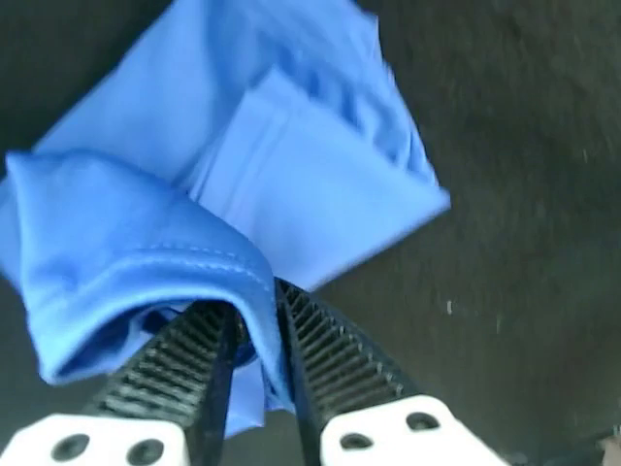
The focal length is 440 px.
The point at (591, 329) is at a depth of 20 cm.
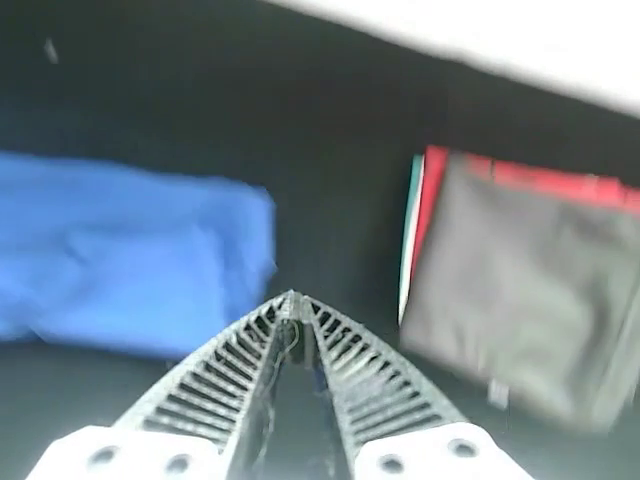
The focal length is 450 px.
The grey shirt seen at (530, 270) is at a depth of 34 cm.
